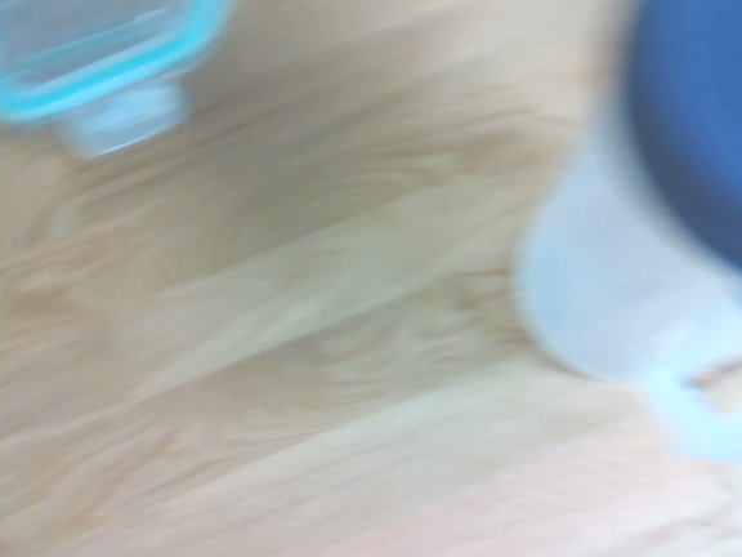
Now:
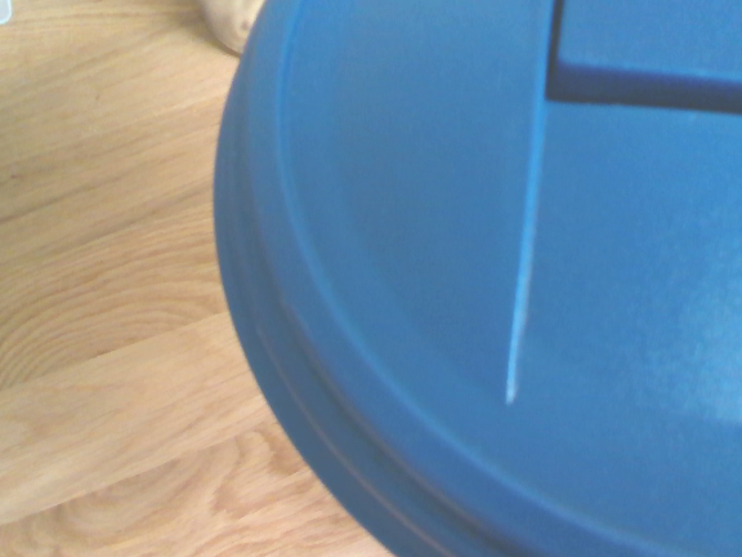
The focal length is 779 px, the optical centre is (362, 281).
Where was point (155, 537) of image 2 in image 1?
[376, 355]
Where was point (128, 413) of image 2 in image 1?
[347, 270]
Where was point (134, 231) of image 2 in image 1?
[337, 134]
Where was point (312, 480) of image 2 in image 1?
[486, 318]
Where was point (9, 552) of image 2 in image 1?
[273, 365]
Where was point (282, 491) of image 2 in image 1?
[465, 326]
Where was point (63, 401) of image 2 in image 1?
[299, 261]
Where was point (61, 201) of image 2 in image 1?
[278, 111]
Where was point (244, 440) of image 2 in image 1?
[434, 290]
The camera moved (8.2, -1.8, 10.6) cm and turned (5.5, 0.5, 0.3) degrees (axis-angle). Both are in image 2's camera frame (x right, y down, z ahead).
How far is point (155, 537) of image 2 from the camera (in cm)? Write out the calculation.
Match in image 1: (376, 355)
Lens distortion: small
With the camera's turn undone = (376, 355) rotated by (-5.5, -0.5, -0.3) degrees = (370, 431)
Disparity in x = 370 - 155 = 215 px
Pixels from centre = 370 - 362 = 8 px
Depth = (focal length * move right - pixels from centre * move ahead) / disparity = (779 * 8.2 - 8 * 10.6) / 215 = (6387.8 - 84.8) / 215 = 6303 / 215 = 29.3 cm
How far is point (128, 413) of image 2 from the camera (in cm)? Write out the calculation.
Match in image 1: (347, 270)
Lens distortion: small
With the camera's turn undone = (347, 270) rotated by (-5.5, -0.5, -0.3) degrees = (340, 345)
Disparity in x = 340 - 128 = 212 px
Pixels from centre = 340 - 362 = -22 px
Depth = (focal length * move right - pixels from centre * move ahead) / disparity = (779 * 8.2 - (-22) * 10.6) / 212 = (6387.8 - (-233.2)) / 212 = 6621 / 212 = 31.2 cm
